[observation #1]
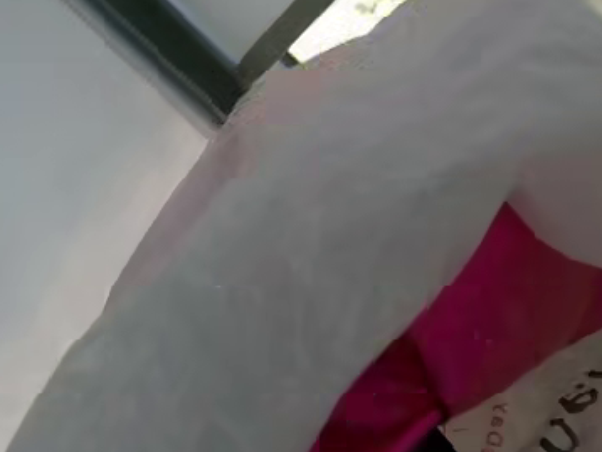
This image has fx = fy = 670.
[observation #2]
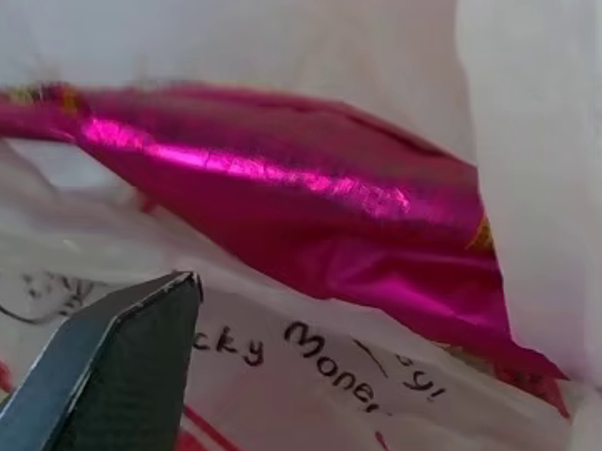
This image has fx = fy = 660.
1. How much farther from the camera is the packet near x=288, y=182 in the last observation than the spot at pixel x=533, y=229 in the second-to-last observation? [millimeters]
36 mm
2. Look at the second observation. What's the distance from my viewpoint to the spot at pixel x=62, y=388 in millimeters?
68 mm
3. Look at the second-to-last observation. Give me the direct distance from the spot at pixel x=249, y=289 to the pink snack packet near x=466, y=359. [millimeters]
27 mm
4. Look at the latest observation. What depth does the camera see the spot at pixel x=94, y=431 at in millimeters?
69 mm
